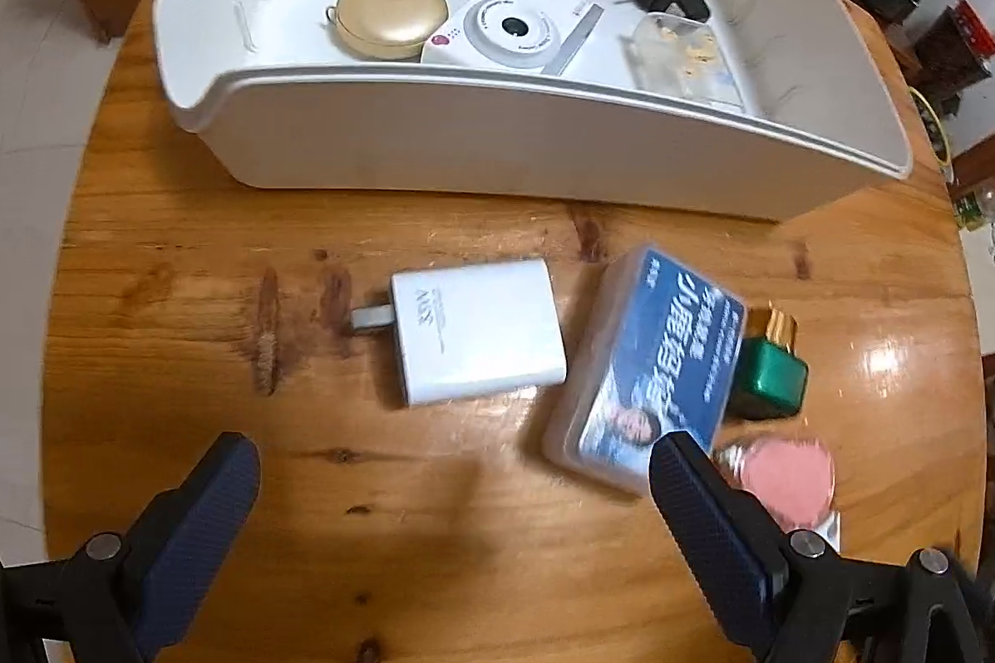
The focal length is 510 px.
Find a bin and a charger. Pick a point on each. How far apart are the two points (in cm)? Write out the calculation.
Bin: at (366, 149), depth: about 15.8 cm
Charger: at (478, 336), depth: about 16.4 cm
Gap across the image: about 7.0 cm
Depth gap = 16.4 - 15.8 = 0.6 cm
Straight-line distance = sqrt(gap across the image^2 + depth gap^2) = sqrt(7.0^2 + 0.6^2) = 7.0 cm
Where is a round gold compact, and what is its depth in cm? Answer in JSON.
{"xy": [392, 17], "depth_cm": 20.0}
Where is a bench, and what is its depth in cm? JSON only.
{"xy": [416, 572], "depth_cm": 16.6}
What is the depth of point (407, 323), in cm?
16.1
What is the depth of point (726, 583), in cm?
6.9
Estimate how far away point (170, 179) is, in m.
0.186
